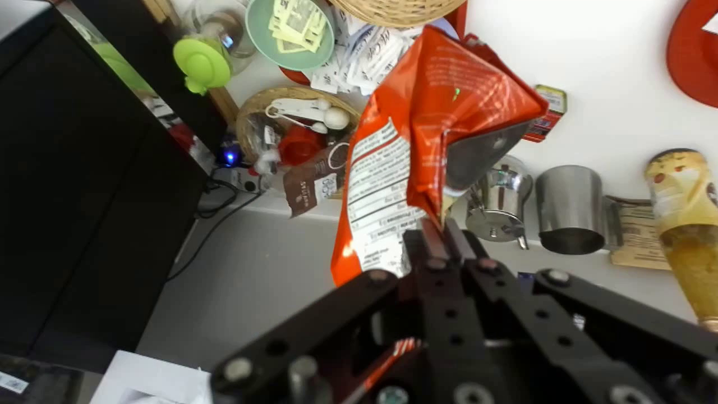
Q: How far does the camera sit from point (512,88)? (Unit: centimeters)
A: Close to 16.3 cm.
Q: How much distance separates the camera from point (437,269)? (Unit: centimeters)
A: Around 12.6 cm.
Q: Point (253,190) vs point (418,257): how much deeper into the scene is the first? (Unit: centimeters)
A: 72.4 cm farther.
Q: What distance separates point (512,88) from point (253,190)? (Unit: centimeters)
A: Just about 76.3 cm.
